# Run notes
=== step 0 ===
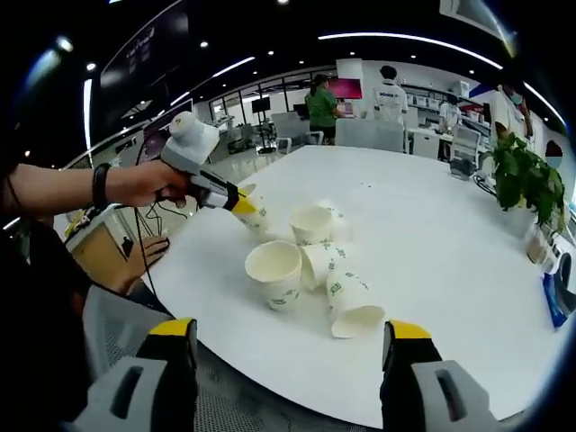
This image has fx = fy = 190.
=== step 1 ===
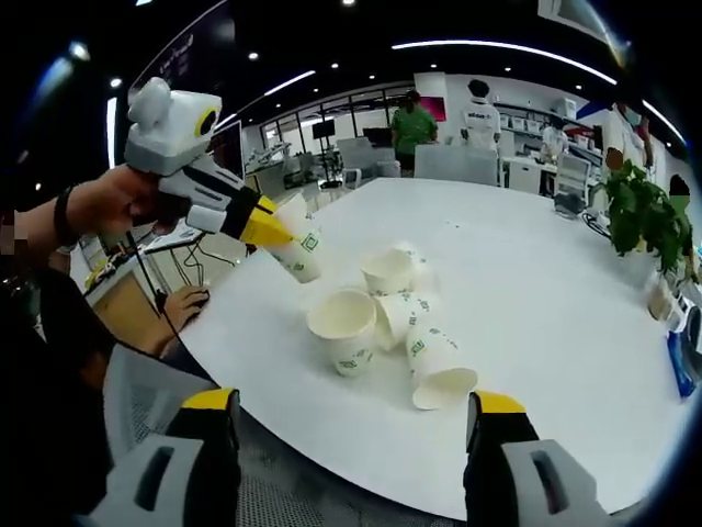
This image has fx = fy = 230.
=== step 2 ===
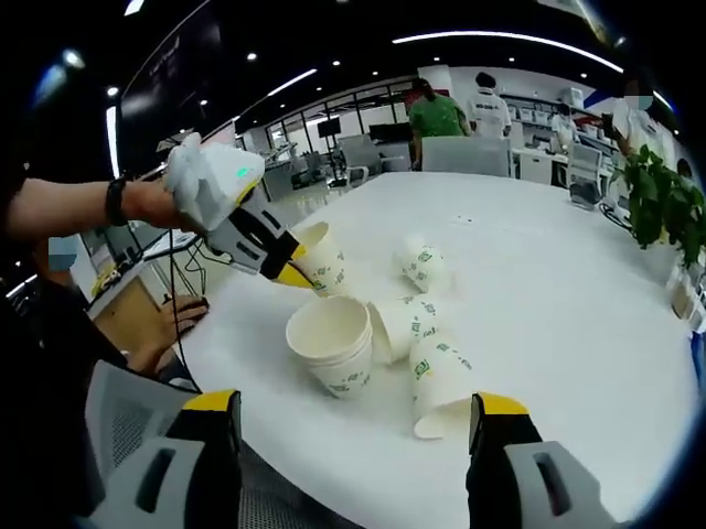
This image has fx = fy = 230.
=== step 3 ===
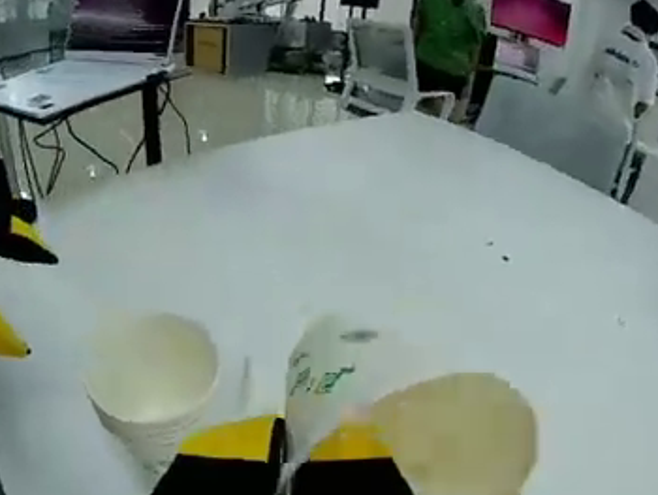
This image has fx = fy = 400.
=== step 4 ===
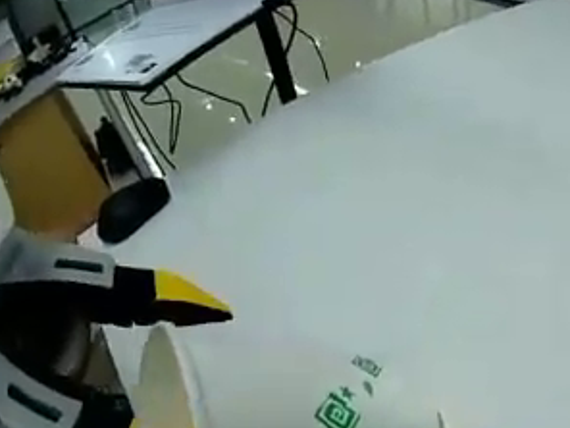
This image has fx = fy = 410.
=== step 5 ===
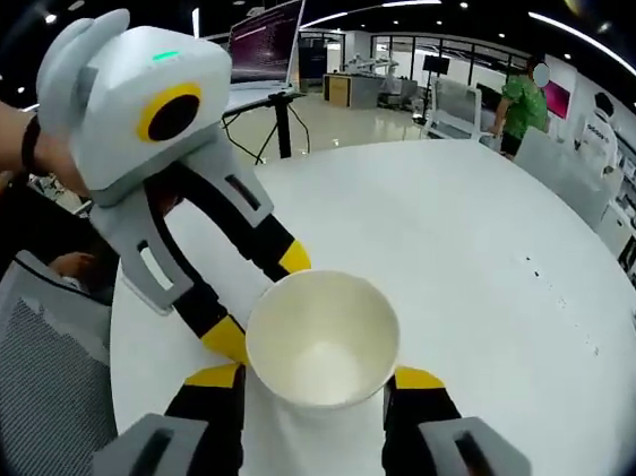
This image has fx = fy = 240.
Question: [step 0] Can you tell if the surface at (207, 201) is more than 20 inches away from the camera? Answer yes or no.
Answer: no

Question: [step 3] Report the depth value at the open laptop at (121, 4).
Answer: 20.9 inches

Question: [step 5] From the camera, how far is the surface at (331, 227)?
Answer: 13.4 inches

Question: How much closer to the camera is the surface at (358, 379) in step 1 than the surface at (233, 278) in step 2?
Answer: 9.8 inches

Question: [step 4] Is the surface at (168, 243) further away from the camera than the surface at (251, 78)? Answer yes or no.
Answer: no

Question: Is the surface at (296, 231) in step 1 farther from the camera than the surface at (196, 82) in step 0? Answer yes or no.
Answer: no

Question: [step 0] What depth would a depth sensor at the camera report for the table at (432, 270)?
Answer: 10.9 inches

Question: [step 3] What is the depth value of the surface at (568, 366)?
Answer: 14.1 inches

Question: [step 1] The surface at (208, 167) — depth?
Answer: 6.8 inches

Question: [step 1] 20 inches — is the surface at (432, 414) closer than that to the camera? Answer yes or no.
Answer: yes

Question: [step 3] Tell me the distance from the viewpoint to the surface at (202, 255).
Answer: 16.7 inches

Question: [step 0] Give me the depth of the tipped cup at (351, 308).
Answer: 7.5 inches

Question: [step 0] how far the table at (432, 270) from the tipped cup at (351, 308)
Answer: 8.6 inches

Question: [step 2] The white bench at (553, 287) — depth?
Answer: 10.9 inches

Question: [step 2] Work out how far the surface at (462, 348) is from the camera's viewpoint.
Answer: 9.7 inches

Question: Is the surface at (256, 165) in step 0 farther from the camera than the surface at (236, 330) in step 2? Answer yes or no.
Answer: yes

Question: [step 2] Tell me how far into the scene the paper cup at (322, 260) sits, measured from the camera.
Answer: 10.0 inches

